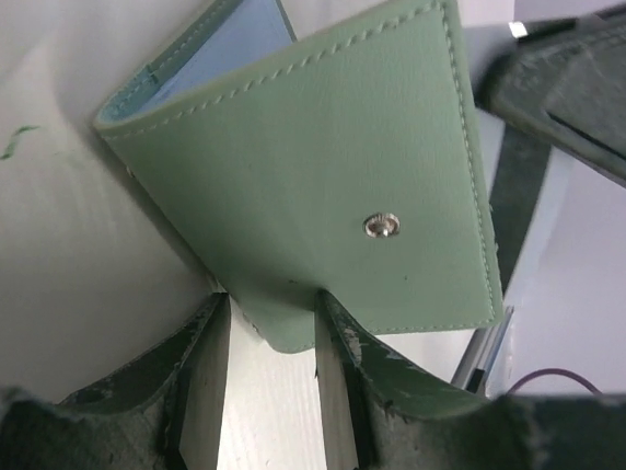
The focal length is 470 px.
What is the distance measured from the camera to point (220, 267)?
138mm

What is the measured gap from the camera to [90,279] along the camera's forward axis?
0.109 meters

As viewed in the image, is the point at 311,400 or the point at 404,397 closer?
the point at 404,397

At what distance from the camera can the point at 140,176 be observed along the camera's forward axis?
0.376 feet

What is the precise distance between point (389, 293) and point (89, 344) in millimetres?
81

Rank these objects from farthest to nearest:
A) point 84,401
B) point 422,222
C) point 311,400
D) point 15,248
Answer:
point 311,400
point 422,222
point 15,248
point 84,401

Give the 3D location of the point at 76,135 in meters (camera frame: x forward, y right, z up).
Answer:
(0.102, -0.053, 0.022)

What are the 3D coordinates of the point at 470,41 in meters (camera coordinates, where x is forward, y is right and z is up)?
(0.102, 0.033, 0.041)

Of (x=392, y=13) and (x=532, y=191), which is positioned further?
(x=532, y=191)

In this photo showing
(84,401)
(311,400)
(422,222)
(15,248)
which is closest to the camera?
(84,401)

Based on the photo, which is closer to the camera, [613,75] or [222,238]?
[613,75]

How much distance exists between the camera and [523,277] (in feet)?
0.443

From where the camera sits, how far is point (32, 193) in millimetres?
95

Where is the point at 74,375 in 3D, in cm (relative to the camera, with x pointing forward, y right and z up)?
(10.8, -5.7, -3.4)

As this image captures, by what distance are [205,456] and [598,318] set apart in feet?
2.288

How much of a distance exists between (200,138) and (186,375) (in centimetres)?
5.1

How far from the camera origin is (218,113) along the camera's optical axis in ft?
0.326

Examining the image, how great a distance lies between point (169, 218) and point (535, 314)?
695 millimetres

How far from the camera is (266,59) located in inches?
3.62

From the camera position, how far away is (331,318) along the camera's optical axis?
0.115m

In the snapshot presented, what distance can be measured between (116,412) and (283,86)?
6.7 centimetres

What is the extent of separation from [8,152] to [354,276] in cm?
8.9

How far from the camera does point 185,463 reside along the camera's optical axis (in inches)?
2.82
